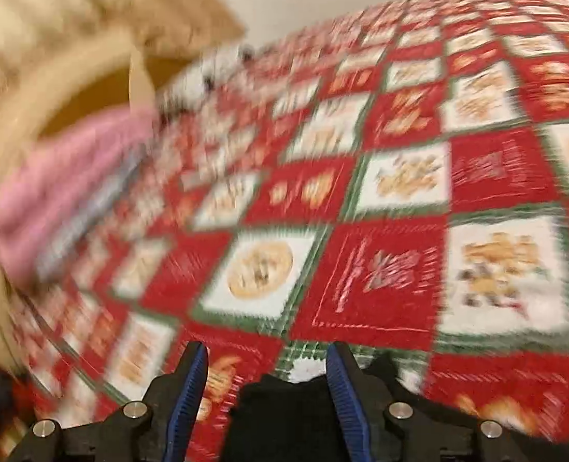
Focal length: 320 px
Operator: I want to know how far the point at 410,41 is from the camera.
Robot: About 0.491 m from the camera.
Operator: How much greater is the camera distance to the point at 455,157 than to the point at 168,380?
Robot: It's 0.143 m farther away.
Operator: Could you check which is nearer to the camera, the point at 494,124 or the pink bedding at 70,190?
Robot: The point at 494,124 is the nearer one.
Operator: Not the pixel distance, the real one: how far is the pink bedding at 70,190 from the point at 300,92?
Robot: That's roughly 0.556 m.
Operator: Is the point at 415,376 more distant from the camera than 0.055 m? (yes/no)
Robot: Yes.
